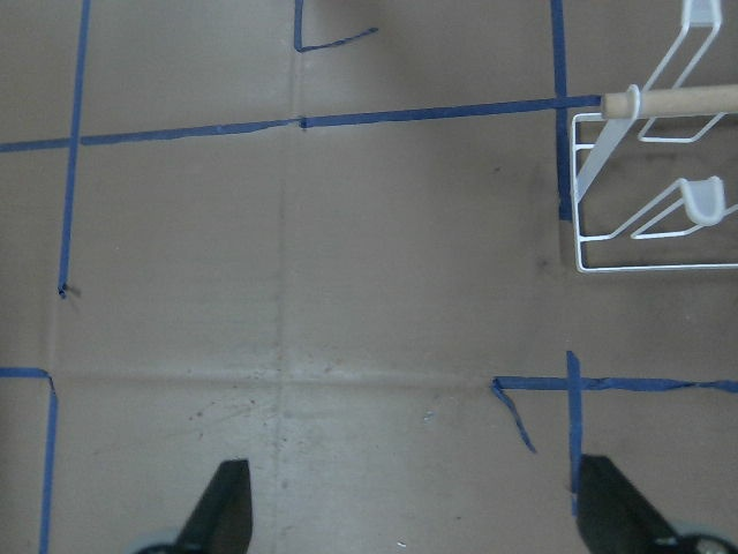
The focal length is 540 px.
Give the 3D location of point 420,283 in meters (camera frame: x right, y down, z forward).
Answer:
(0.043, 0.005, 0.470)

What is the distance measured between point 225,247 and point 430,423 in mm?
249

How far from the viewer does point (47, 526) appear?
513mm

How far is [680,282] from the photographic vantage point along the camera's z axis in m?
0.427

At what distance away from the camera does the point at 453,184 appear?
1.558 ft

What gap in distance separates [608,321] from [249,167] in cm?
35.0

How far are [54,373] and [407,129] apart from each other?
0.420 metres

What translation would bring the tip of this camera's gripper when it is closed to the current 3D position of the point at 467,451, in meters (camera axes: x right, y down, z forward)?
(0.068, 0.087, 0.283)

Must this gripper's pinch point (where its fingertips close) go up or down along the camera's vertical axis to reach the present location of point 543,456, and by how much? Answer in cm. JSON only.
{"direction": "down", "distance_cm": 8.6}

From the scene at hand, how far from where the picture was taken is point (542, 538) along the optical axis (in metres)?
0.423

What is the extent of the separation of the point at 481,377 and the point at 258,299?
21.2 cm

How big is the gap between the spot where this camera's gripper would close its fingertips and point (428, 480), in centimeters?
31.0

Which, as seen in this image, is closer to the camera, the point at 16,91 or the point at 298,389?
the point at 298,389

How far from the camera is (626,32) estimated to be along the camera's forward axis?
0.461m

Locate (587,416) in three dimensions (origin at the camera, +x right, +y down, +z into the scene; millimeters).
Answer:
(172, 111, 428)

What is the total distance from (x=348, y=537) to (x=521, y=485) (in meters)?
0.151

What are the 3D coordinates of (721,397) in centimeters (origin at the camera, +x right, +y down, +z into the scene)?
(26.9, 9.3, 41.0)

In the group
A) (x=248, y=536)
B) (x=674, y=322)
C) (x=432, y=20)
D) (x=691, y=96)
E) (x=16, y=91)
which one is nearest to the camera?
(x=248, y=536)

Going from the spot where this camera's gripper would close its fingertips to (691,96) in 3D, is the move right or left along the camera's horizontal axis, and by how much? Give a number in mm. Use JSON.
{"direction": "right", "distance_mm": 152}

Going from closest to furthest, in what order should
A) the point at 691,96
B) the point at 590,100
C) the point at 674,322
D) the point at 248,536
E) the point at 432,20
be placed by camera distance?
the point at 248,536 → the point at 691,96 → the point at 674,322 → the point at 590,100 → the point at 432,20

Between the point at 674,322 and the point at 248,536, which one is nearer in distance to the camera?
the point at 248,536

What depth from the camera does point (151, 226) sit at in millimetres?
531

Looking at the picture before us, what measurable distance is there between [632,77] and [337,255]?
296 millimetres

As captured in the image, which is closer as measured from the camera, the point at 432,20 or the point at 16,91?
the point at 432,20

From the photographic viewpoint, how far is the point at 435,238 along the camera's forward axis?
472mm

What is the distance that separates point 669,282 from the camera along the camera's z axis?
1.406 ft

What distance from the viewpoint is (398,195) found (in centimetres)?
48.4
